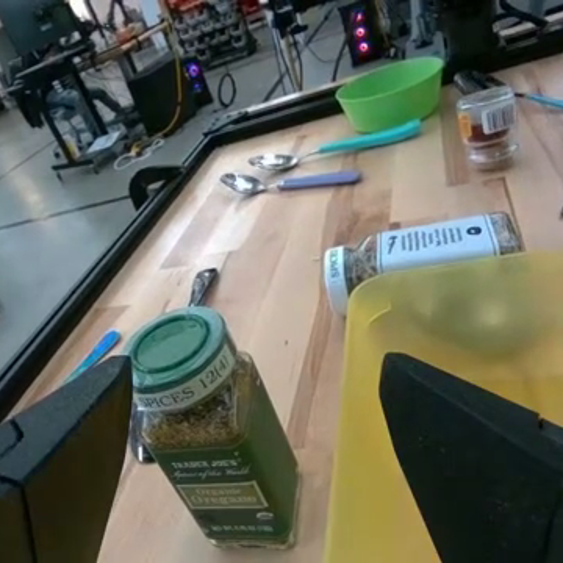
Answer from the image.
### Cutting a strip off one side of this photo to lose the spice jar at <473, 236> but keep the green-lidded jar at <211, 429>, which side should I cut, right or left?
right

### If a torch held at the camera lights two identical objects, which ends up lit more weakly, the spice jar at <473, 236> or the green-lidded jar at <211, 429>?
the spice jar

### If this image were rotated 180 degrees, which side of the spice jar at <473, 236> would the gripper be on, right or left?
right

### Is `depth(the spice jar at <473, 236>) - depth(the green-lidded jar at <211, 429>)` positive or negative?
positive

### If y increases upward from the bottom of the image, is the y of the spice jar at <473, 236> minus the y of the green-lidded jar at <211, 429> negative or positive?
positive

